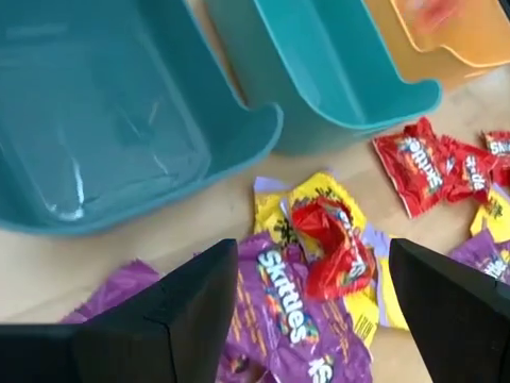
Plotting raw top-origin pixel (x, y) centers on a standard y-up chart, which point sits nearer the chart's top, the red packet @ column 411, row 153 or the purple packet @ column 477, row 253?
the purple packet
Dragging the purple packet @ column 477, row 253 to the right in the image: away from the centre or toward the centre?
away from the centre
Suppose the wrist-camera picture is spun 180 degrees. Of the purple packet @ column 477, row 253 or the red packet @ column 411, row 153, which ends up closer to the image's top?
the purple packet
